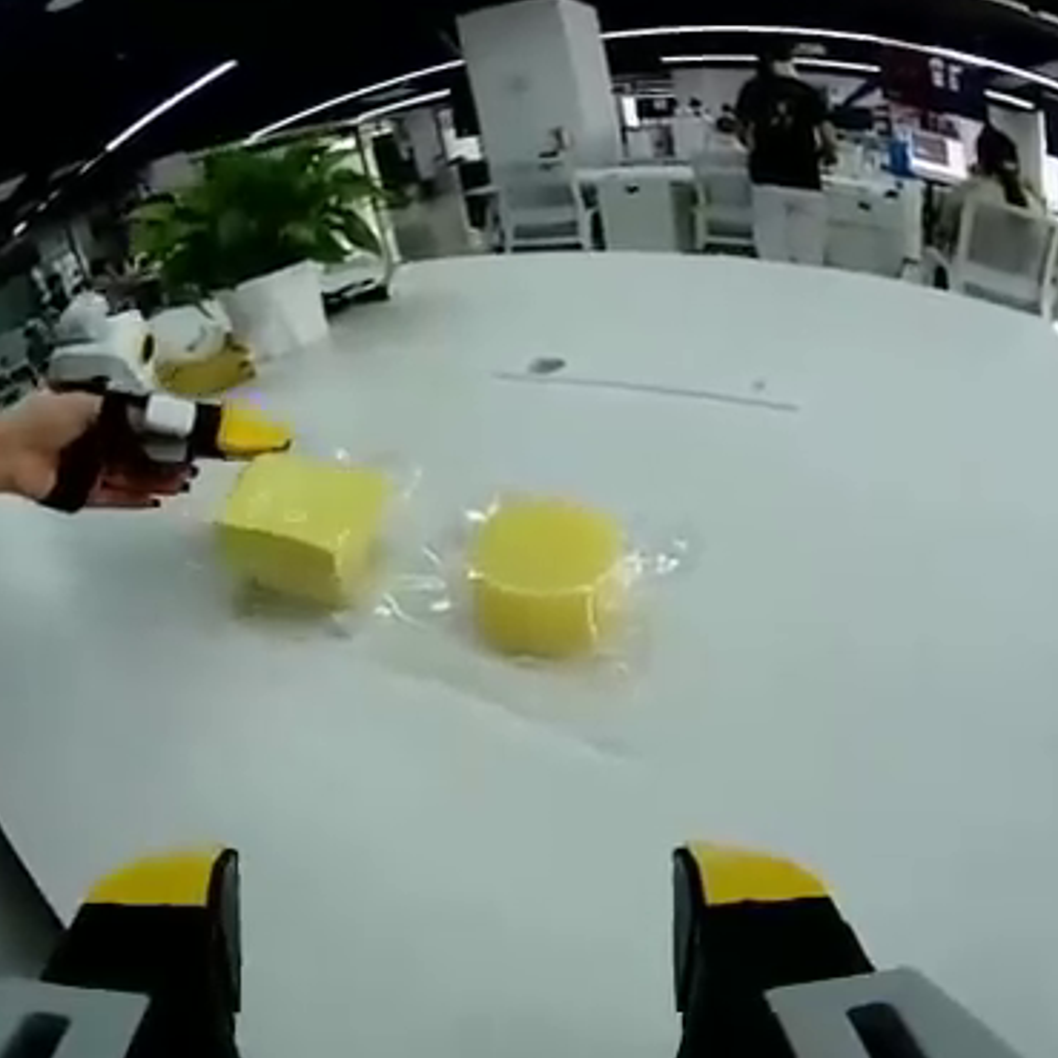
Query: If I tell a helper to swap the large yellow silicone block at pixel (543, 557) with the potted plant, in which direction would they carry the potted plant across the image, right or left?
Result: right
Query: Taking x as the pixel column, increasing rightward, which object would argmax over x return: the potted plant or the large yellow silicone block at pixel (543, 557)?
Result: the large yellow silicone block
Query: With y pointing up, when moving the mouse from the large yellow silicone block at pixel (543, 557) to the potted plant, is the vertical offset negative or positive?
Result: positive
Query: Pulled directly away from the camera, would the large yellow silicone block at pixel (543, 557) lead the way ahead of the potted plant?
Result: no
